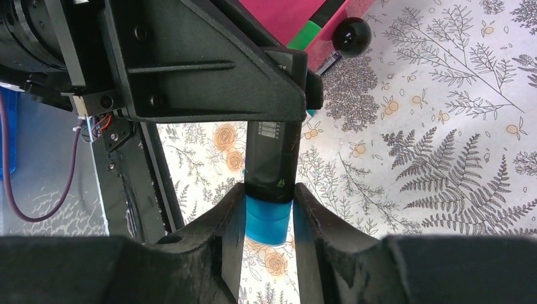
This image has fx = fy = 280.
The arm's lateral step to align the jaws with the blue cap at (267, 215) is 0.1 centimetres left.
